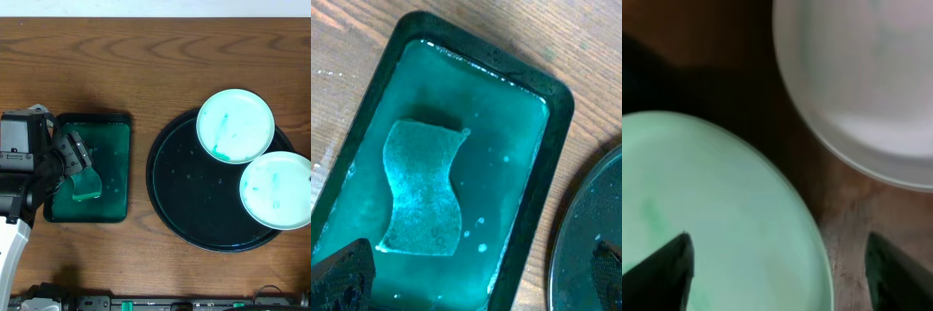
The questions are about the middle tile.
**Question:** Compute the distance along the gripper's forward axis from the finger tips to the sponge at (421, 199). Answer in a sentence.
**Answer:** Looking down the gripper's axis, the fingertips are behind the sponge at (421, 199) by 13.4 centimeters.

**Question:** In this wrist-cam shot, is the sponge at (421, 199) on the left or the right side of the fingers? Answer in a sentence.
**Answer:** Measured against the claw, the sponge at (421, 199) lies left.

